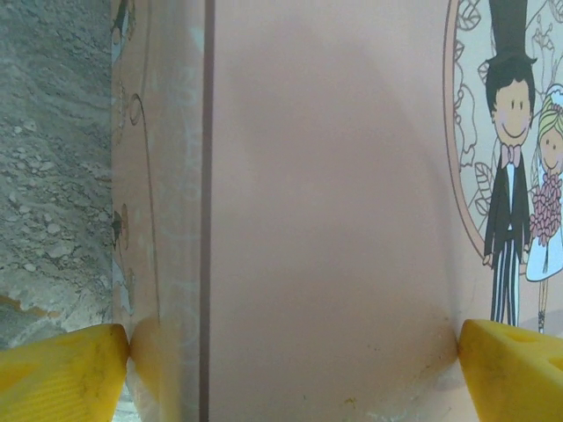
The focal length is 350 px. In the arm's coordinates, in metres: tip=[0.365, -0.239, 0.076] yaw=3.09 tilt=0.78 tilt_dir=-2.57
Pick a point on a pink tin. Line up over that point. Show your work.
Pink tin: pixel (333, 175)
Going straight down, the gripper lands at: (286, 339)
Error right in the image ≈ -0.005 m, after correcting for the viewing angle (in raw pixels, the point is right of the landing spot)
Error up in the image ≈ 0.043 m
Image right, in the arm's axes = (cos(yaw), sin(yaw)) = (cos(3.09), sin(3.09)) = (-0.999, 0.052)
Image up, in the arm's axes = (-sin(yaw), cos(yaw)) = (-0.052, -0.999)
Move = error right × image right + error up × image up = -0.005 × (-0.999, 0.052) + 0.043 × (-0.052, -0.999) = (0.003, -0.043) m
Target = tip + move = (0.365, -0.239) + (0.003, -0.043) = (0.368, -0.282) m
Distance to move = √(0.003² + (-0.043)²) = 0.043 m
Lined up before moving (within 0.02 m)? 0.043 ≥ 0.02, so no
